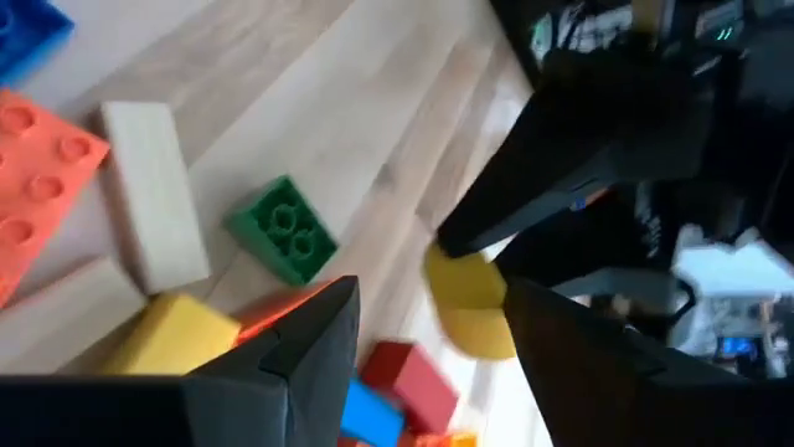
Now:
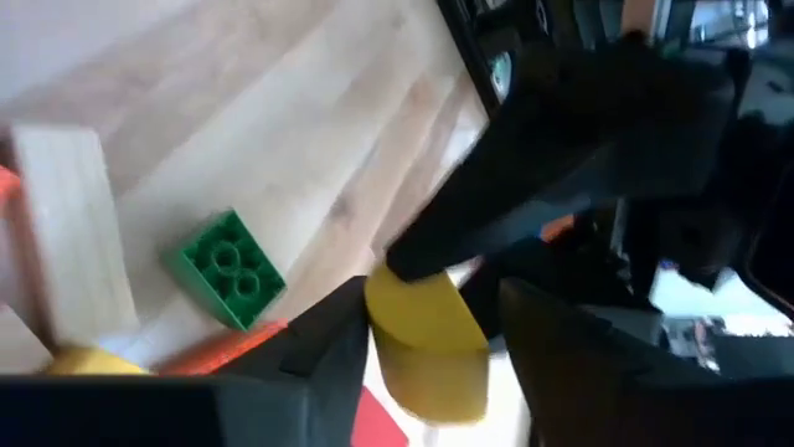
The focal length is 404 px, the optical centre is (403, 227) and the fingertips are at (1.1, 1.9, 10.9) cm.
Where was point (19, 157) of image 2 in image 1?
[108, 128]
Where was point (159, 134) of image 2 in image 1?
[221, 106]
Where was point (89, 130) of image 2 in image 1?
[163, 105]
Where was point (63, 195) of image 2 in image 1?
[144, 163]
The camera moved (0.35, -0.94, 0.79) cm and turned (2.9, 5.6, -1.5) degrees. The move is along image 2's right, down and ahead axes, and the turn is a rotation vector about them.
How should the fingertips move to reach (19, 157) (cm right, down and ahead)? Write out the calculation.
In image 1: (108, 128)
Lens distortion: small
With the camera's turn undone = (108, 128) rotated by (-2.9, -5.6, 1.5) degrees = (50, 134)
Parallax in x = 50 - 19 = 31 px
Pixels from centre = 50 - 403 = -353 px
Depth = (focal length * move right - pixels from centre * move ahead) / parallax = (404 * 0.35 - (-353) * 0.79) / 31 = (141.4 - (-278.87)) / 31 = 420.27 / 31 = 13.6 cm
Right of the camera ≈ -13.1 cm
Down from the camera ≈ -2.4 cm
From the fingertips = (right, down, depth) - fingertips = (-13.1, -2.4, 13.6) - (1.1, 1.9, 10.9) = (-14.2, -4.3, 2.7) cm
Is that point where the fingertips would close? no
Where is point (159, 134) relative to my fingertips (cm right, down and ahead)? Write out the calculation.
In image 1: (221, 106)
Lens distortion: small
With the camera's turn undone = (221, 106) rotated by (-2.9, -5.6, 1.5) degrees = (177, 117)
Parallax in x = 177 - 159 = 18 px
Pixels from centre = 177 - 403 = -226 px
Depth = (focal length * move right - pixels from centre * move ahead) / parallax = (404 * 0.35 - (-226) * 0.79) / 18 = (141.4 - (-178.54)) / 18 = 319.94 / 18 = 17.8 cm
Right of the camera = (x - centre x) * depth / focal length = (159 - 403) * 17.8 / 404 = -10.8 cm
Down from the camera = (y - centre y) * depth / focal length = (134 - 227) * 17.8 / 404 = -4.1 cm
From the fingertips = (right, down, depth) - fingertips = (-10.8, -4.1, 17.8) - (1.1, 1.9, 10.9) = (-11.9, -6.0, 6.9) cm
Is that point where the fingertips would close? no
